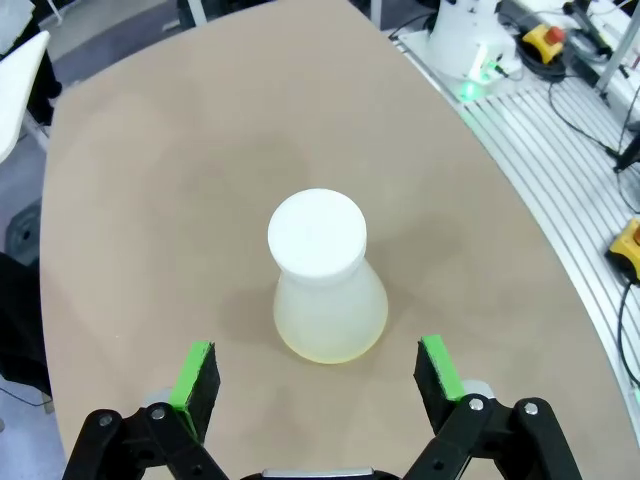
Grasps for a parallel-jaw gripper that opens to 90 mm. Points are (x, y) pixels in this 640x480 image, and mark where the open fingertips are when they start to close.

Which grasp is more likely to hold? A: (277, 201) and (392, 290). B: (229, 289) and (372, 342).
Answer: A

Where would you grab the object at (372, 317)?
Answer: [[265, 291], [386, 265]]

